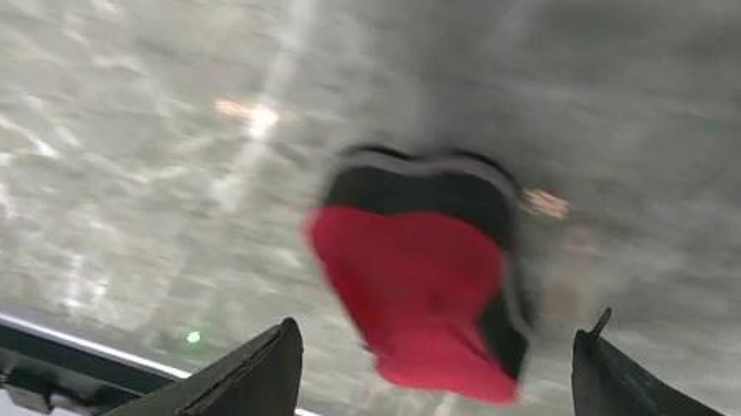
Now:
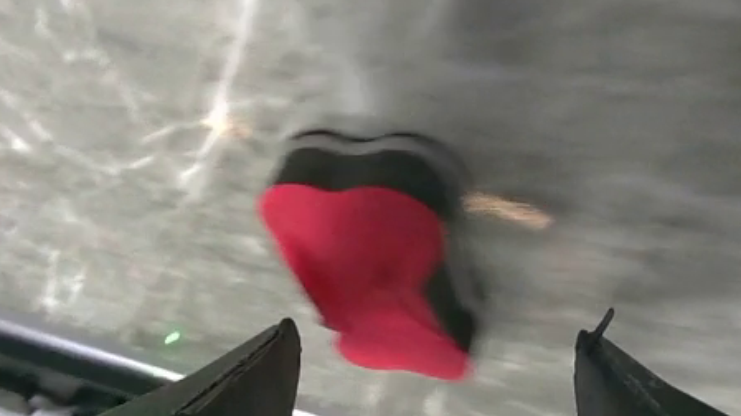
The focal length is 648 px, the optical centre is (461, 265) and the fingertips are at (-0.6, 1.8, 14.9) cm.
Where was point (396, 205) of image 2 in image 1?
[452, 231]
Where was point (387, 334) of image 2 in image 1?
[433, 357]
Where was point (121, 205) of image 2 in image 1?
[150, 213]
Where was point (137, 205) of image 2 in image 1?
[167, 214]
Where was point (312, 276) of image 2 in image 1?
[358, 299]
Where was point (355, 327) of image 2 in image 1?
[400, 350]
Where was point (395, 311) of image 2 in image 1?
[444, 335]
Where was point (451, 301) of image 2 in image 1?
[504, 327]
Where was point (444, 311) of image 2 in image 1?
[496, 337]
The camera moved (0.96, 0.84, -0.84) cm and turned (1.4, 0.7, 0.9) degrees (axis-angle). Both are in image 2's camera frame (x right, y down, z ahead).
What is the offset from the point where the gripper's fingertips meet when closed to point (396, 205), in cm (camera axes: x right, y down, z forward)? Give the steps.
Same point in image 1: (452, 231)
Lens distortion: small
With the camera's turn undone = (452, 231) rotated by (-1.4, -0.7, -0.9) degrees = (444, 247)
Parallax in x = 444 − 396 = 48 px
Pixels from centre = 444 − 461 = -17 px
Depth = (focal length × move right − pixels from centre × move ahead) / parallax = (648 × 0.96 − (-17) × (-0.84)) / 48 = (622.08 − 14.28) / 48 = 607.8 / 48 = 12.7 cm
Right of the camera = (x − centre x) × depth / focal length = (396 − 461) × 12.7 / 648 = -1.3 cm
Down from the camera = (y − centre y) × depth / focal length = (205 − 265) × 12.7 / 648 = -1.2 cm
Offset = (right, down, depth) − fingertips = (-1.3, -1.2, 12.7) − (-0.6, 1.8, 14.9) = (-0.7, -3.0, -2.2) cm
Between the fingers? no
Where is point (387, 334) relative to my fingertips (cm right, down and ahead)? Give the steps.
Same point in image 1: (433, 357)
Lens distortion: small
With the camera's turn undone = (433, 357) rotated by (-1.4, -0.7, -0.9) degrees = (427, 374)
Parallax in x = 427 − 387 = 40 px
Pixels from centre = 427 − 461 = -34 px
Depth = (focal length × move right − pixels from centre × move ahead) / parallax = (648 × 0.96 − (-34) × (-0.84)) / 40 = (622.08 − 28.56) / 40 = 593.52 / 40 = 14.8 cm
Right of the camera = (x − centre x) × depth / focal length = (387 − 461) × 14.8 / 648 = -1.7 cm
Down from the camera = (y − centre y) × depth / focal length = (334 − 265) × 14.8 / 648 = 1.6 cm
Offset = (right, down, depth) − fingertips = (-1.7, 1.6, 14.8) − (-0.6, 1.8, 14.9) = (-1.1, -0.2, -0.1) cm
Between the fingers? yes
